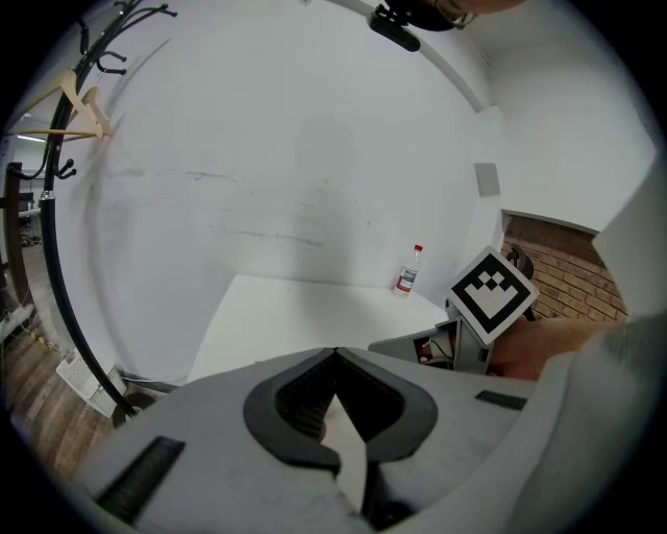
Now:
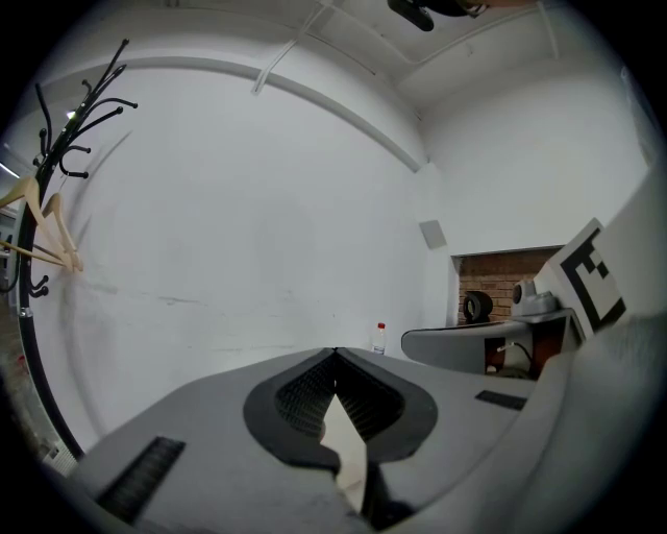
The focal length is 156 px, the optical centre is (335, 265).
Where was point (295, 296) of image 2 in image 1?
[333, 189]
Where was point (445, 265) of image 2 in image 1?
[493, 217]
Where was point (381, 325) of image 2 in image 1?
[418, 248]
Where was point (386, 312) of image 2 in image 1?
[425, 238]
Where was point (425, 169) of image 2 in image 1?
[489, 112]
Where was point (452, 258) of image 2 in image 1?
[502, 212]
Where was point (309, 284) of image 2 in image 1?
[349, 180]
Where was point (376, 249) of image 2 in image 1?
[426, 169]
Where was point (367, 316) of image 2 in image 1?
[404, 237]
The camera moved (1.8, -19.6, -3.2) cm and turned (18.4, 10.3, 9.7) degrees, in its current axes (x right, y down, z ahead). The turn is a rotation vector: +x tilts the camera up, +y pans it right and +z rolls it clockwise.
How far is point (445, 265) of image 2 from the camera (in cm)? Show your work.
In image 1: (493, 217)
Lens distortion: too large to triangulate
Depth ≈ 102.5 cm
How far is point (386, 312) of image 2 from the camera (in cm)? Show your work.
In image 1: (425, 238)
Lens distortion: too large to triangulate
Depth ≈ 83.1 cm
